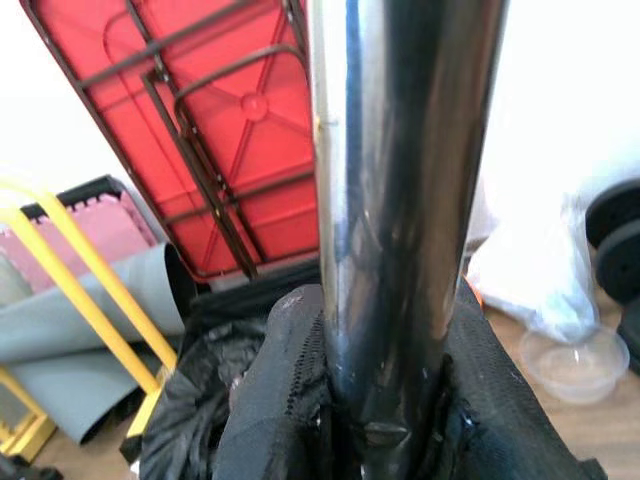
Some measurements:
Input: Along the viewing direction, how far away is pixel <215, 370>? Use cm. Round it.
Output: Around 85 centimeters
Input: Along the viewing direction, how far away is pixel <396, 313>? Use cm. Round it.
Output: Around 7 centimeters
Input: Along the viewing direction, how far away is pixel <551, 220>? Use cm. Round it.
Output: Around 80 centimeters
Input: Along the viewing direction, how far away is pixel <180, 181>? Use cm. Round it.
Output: Around 111 centimeters
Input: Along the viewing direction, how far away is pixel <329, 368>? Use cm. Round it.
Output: Around 7 centimeters
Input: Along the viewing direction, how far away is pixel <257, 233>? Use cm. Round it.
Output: Around 115 centimeters
